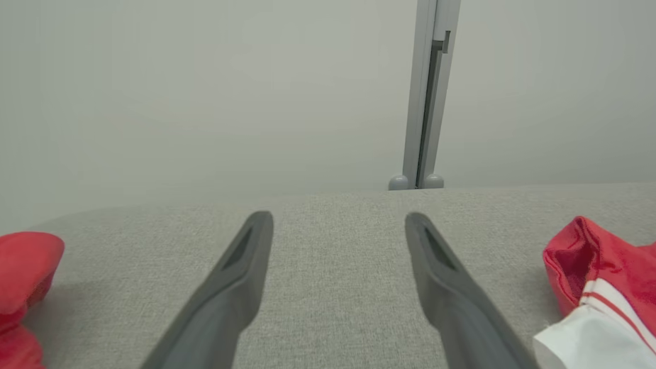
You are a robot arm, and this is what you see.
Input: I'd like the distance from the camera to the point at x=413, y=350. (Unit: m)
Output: 0.203 m.
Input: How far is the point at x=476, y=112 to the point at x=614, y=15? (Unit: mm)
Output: 264 mm.
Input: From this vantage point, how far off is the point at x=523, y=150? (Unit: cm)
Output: 66.3 cm.
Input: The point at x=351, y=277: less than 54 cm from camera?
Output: Yes.
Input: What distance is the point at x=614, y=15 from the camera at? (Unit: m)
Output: 0.545 m.
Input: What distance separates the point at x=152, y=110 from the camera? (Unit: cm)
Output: 62.1 cm.
